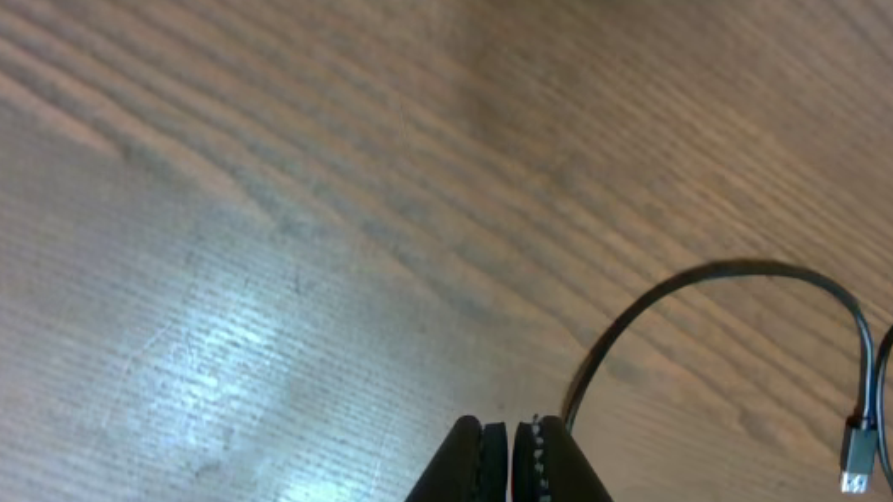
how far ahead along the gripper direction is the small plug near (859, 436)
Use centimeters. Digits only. 15.5
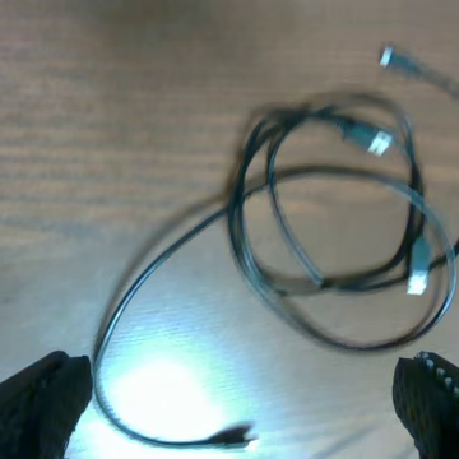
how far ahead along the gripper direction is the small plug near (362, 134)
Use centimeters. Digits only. 23.5
